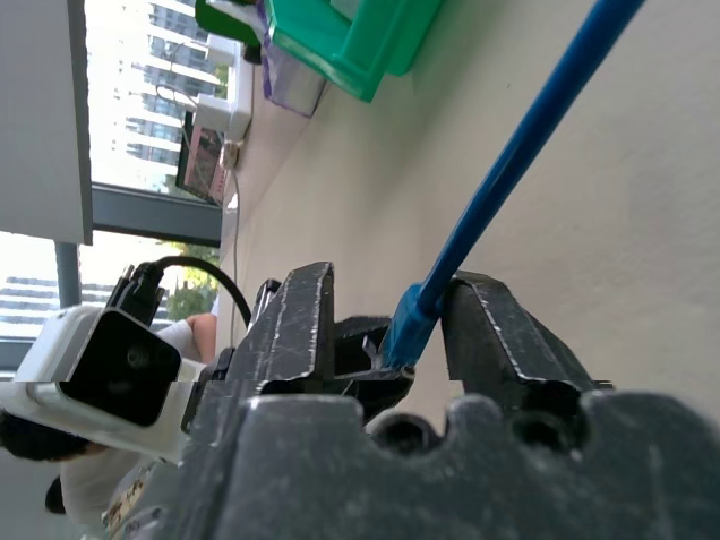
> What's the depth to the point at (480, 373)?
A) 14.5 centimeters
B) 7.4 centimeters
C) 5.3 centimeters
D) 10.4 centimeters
B
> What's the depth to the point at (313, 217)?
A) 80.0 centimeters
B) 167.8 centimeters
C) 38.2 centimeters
C
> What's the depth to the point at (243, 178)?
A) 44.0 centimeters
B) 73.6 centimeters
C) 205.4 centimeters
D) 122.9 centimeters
B
